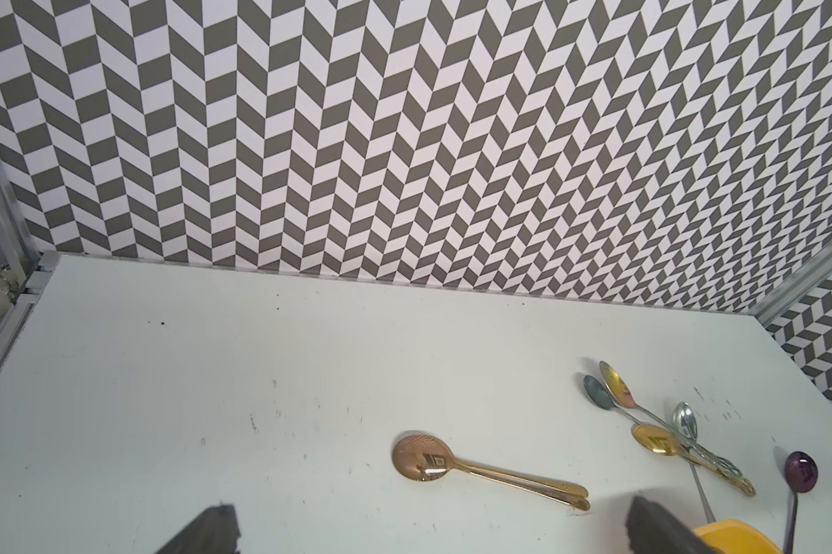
> Before grasping the shiny spoon @ (423, 456), should you move the gripper right?
(1) No
(2) Yes
2
> Compute the distance along the gripper's forward axis from the finger tips to the shiny spoon @ (423, 456).
(1) 100 mm
(2) 216 mm
2
